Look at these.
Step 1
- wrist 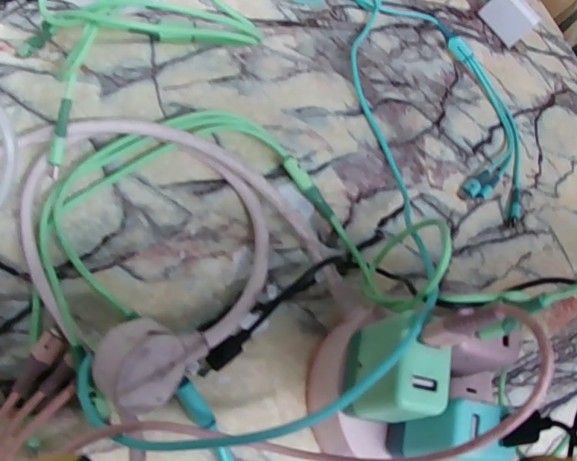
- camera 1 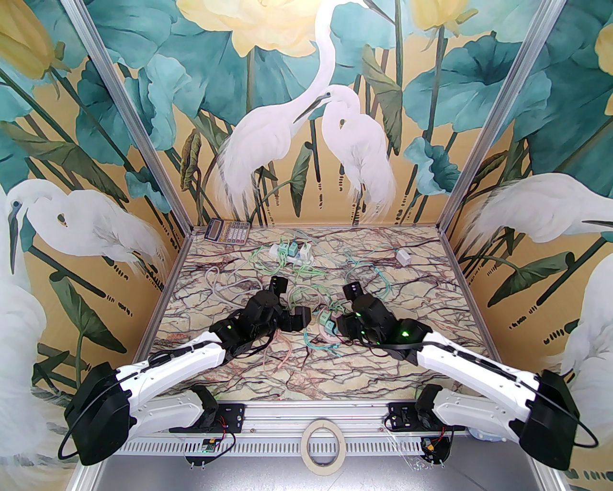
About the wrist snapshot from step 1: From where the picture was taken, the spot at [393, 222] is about 30.2 cm away.
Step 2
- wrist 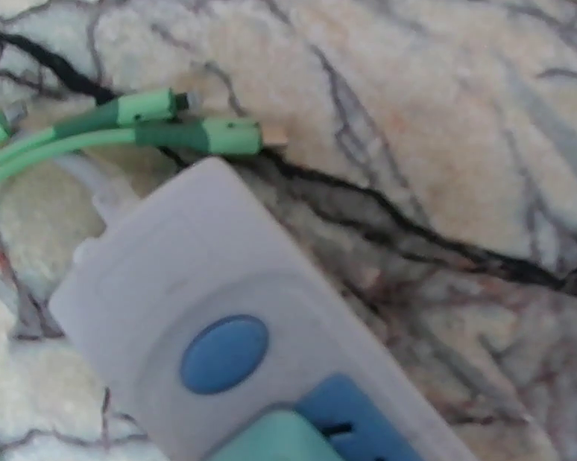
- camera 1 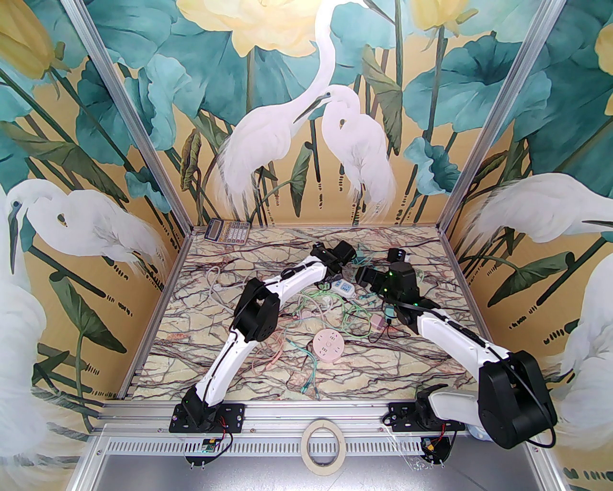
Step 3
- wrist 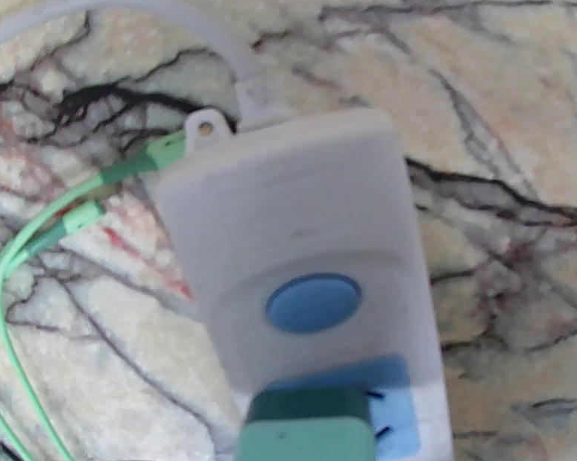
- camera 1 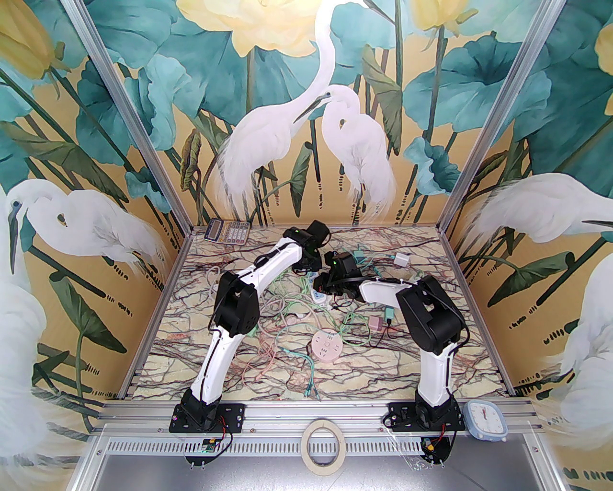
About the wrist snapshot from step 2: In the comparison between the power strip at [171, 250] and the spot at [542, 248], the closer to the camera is the power strip at [171, 250].
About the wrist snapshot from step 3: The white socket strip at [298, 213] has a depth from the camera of 9.9 cm.
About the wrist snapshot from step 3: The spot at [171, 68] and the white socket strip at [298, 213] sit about 9.0 cm from each other.
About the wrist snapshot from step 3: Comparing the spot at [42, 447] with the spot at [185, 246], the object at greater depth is the spot at [42, 447].
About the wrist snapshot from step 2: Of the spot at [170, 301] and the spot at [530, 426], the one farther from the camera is the spot at [530, 426].
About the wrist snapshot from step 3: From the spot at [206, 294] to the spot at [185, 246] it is 1.1 cm.
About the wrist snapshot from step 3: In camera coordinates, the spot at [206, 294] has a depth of 10.4 cm.
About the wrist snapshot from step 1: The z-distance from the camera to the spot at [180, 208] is 24.7 cm.
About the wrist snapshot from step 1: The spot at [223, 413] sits 21.7 cm from the camera.
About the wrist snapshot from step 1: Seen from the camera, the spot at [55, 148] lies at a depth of 21.1 cm.
